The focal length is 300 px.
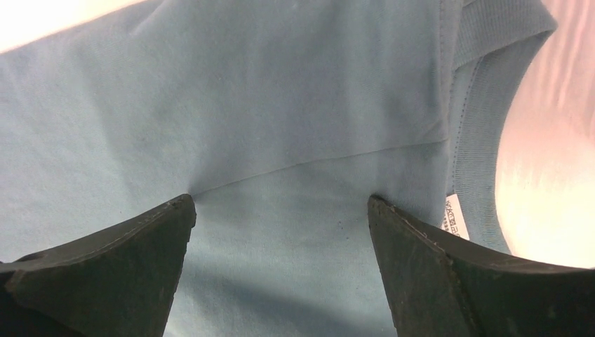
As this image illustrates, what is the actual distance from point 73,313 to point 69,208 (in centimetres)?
12.7

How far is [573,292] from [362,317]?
0.148 metres

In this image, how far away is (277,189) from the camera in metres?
0.153

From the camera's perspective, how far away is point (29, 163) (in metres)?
0.163

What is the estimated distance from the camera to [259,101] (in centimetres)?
13.9

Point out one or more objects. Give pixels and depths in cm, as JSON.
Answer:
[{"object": "collar", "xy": [484, 105], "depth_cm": 13.0}]

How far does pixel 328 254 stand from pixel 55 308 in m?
0.122

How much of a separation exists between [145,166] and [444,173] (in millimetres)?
149

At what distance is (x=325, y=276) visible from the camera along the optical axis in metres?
0.168

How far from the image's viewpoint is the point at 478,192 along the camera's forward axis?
5.63 inches

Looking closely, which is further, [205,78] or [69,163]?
[69,163]

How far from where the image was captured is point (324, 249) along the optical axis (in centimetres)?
16.2

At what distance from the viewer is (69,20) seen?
13.5 cm

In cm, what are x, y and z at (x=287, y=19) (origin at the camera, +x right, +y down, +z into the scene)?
(-0.3, -6.2, 12.6)

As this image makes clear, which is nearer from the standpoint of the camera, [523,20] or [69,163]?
[523,20]

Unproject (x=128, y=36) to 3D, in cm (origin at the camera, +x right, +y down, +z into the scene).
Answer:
(-7.5, -5.9, 13.5)

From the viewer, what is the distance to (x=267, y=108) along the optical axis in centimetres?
14.0

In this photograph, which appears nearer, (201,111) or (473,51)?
(473,51)
